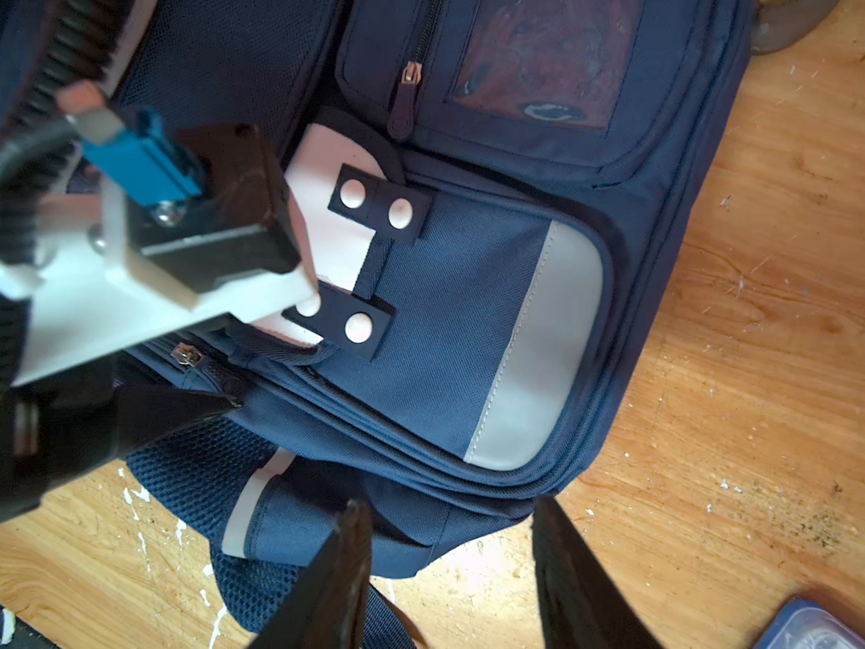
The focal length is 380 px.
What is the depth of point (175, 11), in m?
0.212
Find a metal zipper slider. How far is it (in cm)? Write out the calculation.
Position in the image: (401, 120)
Edge pixels: (398, 141), (410, 61)
Span in pixels = sqrt((410 - 398)^2 + (141 - 61)^2) = 81 px
Real span: about 4.1 cm
Distance from the camera = focal length * real span / span in pixels = 380 * 4.1 / 81 = 19.2 cm
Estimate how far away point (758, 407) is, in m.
0.201
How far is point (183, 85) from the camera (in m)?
0.207
